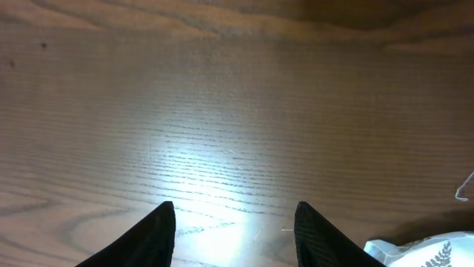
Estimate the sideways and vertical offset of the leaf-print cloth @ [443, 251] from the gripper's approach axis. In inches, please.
To center the leaf-print cloth @ [443, 251] on the tool axis, the gripper moves 7.6 inches right and 4.7 inches down.
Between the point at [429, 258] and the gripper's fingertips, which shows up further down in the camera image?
The point at [429, 258] is further down in the camera image.
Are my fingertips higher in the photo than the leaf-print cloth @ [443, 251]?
Yes.
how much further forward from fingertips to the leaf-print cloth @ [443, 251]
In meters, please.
The forward distance from the fingertips along the gripper's pointing direction to the leaf-print cloth @ [443, 251] is 0.085 meters.
